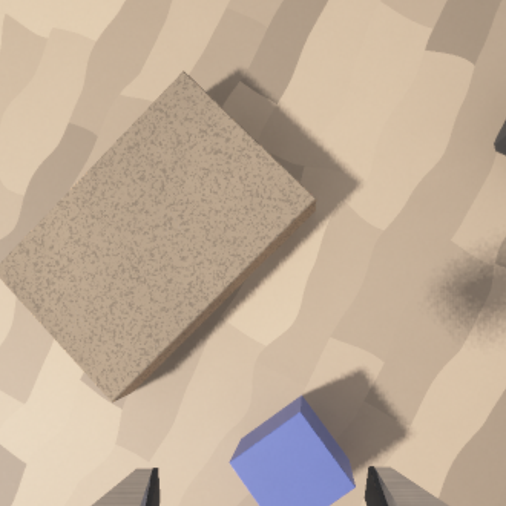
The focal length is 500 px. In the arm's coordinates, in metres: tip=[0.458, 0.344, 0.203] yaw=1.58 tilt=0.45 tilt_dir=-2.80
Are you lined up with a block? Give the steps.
Block: pixel (293, 466)
Spot straight below the gripper: (286, 391)
Offset right in the image ≈ 0.006 m
Offset up in the image ≈ -0.030 m
Image right, in the arm's axes = (cos(yaw), sin(yaw)) = (cos(1.58), sin(1.58)) = (-0.009, 1.000)
Image up, in the arm's axes = (-sin(yaw), cos(yaw)) = (-1.000, -0.009)
Move = offset right × image right + offset up × image up = 0.006 × (-0.009, 1.000) + (-0.030) × (-1.000, -0.009) = (0.030, 0.006) m
Goal = tip + move = (0.458, 0.344) + (0.030, 0.006) = (0.488, 0.350) m
Length of the move = √(0.030² + 0.006²) = 0.031 m
Lined up (within 0.02 m)? 0.031 ≥ 0.02, so no
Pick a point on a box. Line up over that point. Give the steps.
Box: pixel (155, 238)
Spot straight below the gripper: (286, 391)
Offset right in the image ≈ -0.071 m
Offset up in the image ≈ 0.090 m
Image right, in the arm's axes = (cos(yaw), sin(yaw)) = (cos(1.58), sin(1.58)) = (-0.009, 1.000)
Image up, in the arm's axes = (-sin(yaw), cos(yaw)) = (-1.000, -0.009)
Move = offset right × image right + offset up × image up = -0.071 × (-0.009, 1.000) + 0.090 × (-1.000, -0.009) = (-0.089, -0.072) m
Goal = tip + move = (0.458, 0.344) + (-0.089, -0.072) = (0.369, 0.272) m
Length of the move = √((-0.089)² + (-0.072)²) = 0.114 m
Lined up already (within 0.02 m)? 0.114 ≥ 0.02, so no
